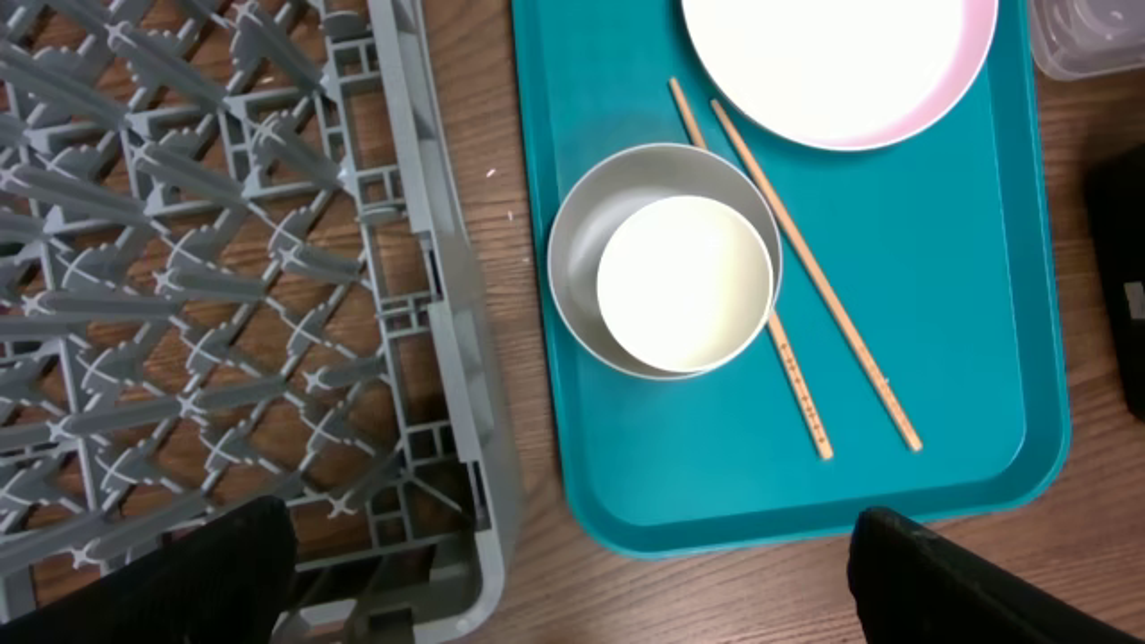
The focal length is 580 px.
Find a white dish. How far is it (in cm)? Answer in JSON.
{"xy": [686, 278], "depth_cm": 25.4}
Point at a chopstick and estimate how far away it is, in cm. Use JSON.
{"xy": [780, 338], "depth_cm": 34.1}
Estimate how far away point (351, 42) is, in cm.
31.2
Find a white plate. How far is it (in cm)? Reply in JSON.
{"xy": [845, 72], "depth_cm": 34.4}
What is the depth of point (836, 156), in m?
0.348
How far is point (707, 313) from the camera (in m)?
0.255
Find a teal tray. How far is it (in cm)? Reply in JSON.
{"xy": [698, 474], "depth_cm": 34.2}
